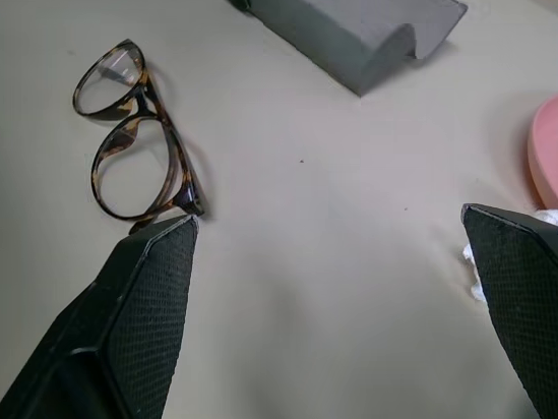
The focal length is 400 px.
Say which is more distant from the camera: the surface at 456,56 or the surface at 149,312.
The surface at 456,56
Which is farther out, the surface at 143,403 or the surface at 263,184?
The surface at 263,184
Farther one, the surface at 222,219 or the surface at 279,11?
The surface at 279,11
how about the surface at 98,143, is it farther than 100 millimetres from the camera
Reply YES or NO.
YES
